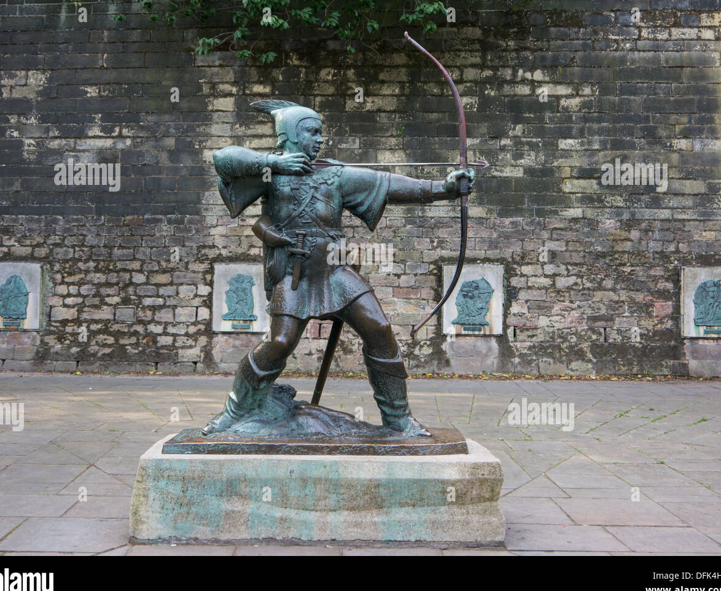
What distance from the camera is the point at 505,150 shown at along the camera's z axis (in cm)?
838

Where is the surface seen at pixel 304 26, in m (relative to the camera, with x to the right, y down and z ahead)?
(-0.73, -3.51, 8.38)

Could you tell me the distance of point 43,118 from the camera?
8573 mm

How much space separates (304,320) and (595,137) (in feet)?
21.4

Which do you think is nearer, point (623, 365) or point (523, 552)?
point (523, 552)

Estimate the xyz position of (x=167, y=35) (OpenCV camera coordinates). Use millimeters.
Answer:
(-2553, -3438, 8477)

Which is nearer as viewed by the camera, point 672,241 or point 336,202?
point 336,202

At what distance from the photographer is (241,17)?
26.5 ft

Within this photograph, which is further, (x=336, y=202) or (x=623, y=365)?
(x=623, y=365)

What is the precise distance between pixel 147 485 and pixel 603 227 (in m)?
7.05

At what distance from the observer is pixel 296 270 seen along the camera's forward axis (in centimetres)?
314

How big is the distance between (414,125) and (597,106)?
2.38 meters

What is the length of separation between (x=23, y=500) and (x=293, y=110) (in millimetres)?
2500

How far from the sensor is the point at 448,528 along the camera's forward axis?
2.92 m

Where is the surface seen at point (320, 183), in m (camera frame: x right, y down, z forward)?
(-0.20, -0.56, 3.22)

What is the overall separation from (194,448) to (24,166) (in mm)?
7169

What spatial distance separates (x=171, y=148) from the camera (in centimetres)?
851

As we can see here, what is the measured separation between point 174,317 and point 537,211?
4950 millimetres

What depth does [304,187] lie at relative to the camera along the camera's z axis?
320 centimetres

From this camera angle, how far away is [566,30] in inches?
328

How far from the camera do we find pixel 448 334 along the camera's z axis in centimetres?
837
